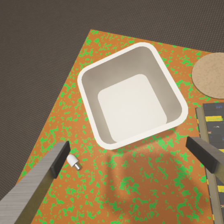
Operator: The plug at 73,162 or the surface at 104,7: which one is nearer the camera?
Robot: the plug at 73,162
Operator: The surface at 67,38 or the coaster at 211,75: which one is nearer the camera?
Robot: the coaster at 211,75
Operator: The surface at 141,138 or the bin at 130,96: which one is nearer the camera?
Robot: the surface at 141,138
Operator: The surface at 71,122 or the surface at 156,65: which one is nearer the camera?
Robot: the surface at 156,65
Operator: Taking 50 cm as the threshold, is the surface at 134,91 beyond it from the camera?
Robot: no
